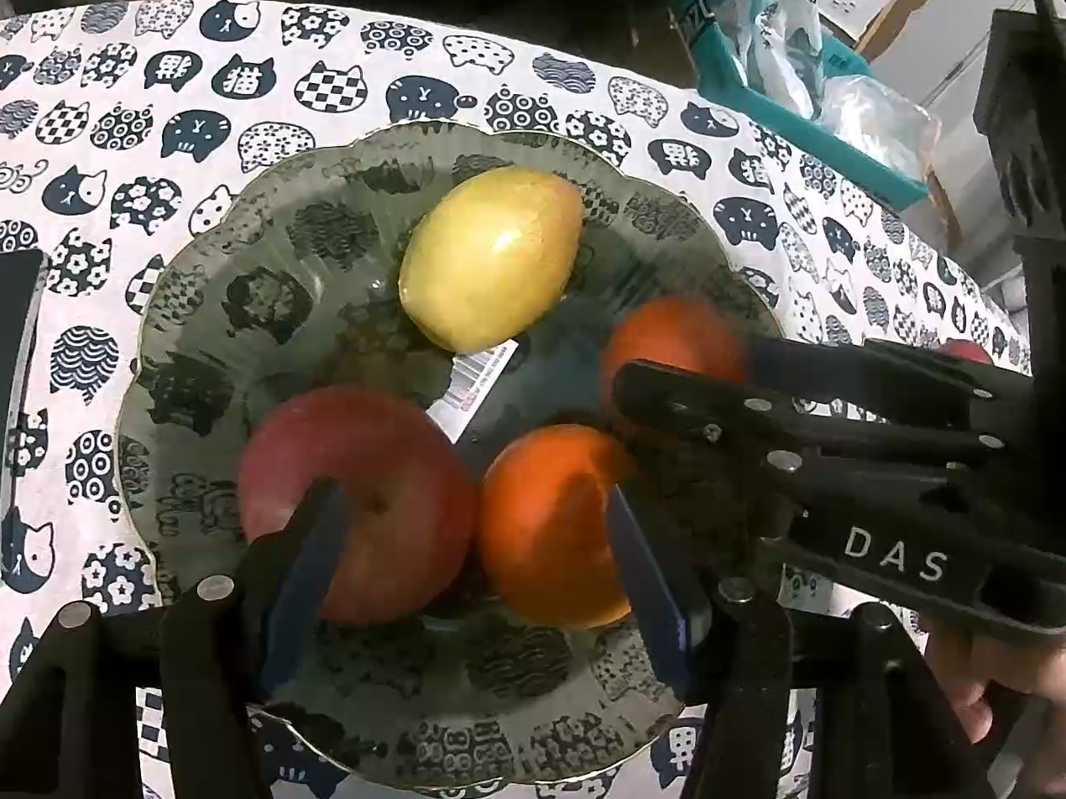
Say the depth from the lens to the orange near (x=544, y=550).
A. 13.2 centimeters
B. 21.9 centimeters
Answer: A. 13.2 centimeters
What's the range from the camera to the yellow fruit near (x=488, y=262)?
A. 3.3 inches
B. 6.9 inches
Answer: B. 6.9 inches
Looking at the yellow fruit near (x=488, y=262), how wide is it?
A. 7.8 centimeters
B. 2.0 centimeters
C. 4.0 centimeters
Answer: A. 7.8 centimeters
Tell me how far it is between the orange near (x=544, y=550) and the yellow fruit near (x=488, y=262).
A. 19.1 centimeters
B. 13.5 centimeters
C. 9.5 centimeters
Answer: C. 9.5 centimeters
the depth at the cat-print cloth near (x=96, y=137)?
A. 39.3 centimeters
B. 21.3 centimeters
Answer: B. 21.3 centimeters
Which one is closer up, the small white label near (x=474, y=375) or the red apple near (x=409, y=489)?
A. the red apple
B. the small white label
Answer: A. the red apple
